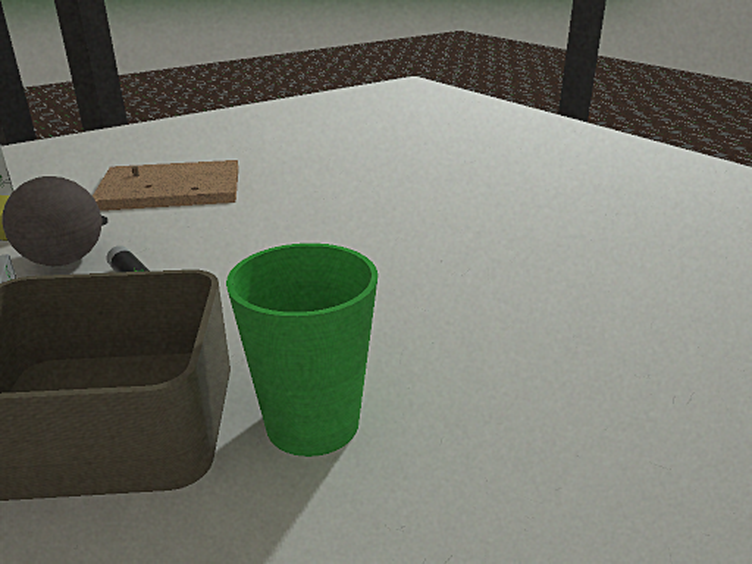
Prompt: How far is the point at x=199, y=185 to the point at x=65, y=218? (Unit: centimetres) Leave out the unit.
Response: 16.8

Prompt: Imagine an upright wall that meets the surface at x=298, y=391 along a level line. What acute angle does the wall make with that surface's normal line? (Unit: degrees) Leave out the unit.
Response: 83

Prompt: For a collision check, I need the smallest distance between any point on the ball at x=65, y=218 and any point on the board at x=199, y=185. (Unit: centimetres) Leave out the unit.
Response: 6.8

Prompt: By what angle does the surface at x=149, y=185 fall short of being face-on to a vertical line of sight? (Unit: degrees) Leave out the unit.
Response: 0

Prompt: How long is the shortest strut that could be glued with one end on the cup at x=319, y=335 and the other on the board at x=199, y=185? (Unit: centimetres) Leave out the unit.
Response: 29.0

